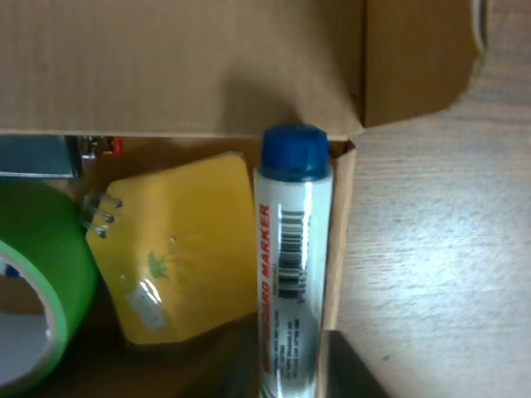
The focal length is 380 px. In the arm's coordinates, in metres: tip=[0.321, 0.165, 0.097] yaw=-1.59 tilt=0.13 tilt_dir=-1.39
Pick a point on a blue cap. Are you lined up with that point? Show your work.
Blue cap: pixel (302, 168)
Where the gripper would land: (285, 346)
Error right in the image ≈ 0.003 m
Error up in the image ≈ 0.047 m
Image right, in the arm's axes = (cos(yaw), sin(yaw)) = (cos(-1.59), sin(-1.59)) = (-0.019, -1.000)
Image up, in the arm's axes = (-sin(yaw), cos(yaw)) = (1.000, -0.019)
Move = error right · image right + error up · image up = 0.003 · (-0.019, -1.000) + 0.047 · (1.000, -0.019) = (0.047, -0.004) m
Target = tip + move = (0.321, 0.165) + (0.047, -0.004) = (0.368, 0.161) m
Length of the move = √(0.047² + (-0.004)²) = 0.047 m
Lined up (within 0.02 m)? 0.047 ≥ 0.02, so no
